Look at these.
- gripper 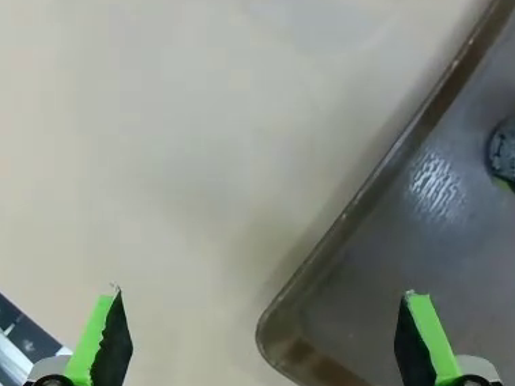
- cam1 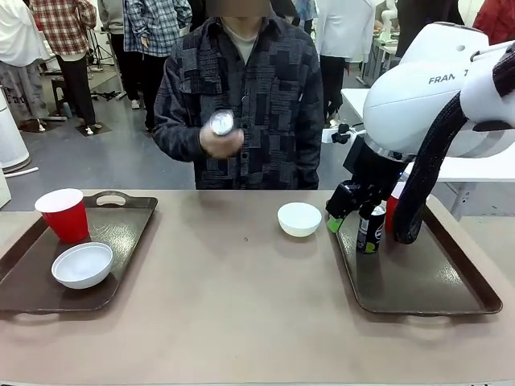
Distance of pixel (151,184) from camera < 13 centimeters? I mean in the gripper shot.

no

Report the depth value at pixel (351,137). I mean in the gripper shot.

30 centimeters from the camera.

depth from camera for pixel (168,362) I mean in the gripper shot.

Pixel (168,362) sits about 36 centimeters away.

